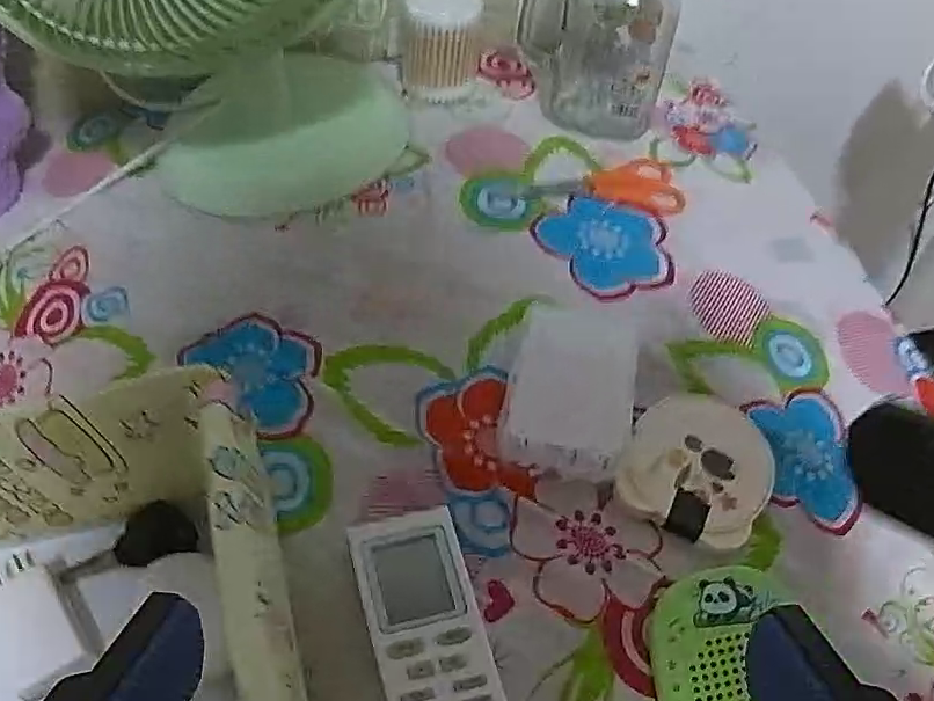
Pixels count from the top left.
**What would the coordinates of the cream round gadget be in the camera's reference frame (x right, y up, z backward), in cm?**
(10.9, -3.1, -32.2)

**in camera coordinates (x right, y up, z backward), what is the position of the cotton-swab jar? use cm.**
(-1.8, 24.5, -44.7)

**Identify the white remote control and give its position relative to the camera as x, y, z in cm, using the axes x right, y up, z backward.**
(-1.0, -9.9, -25.8)

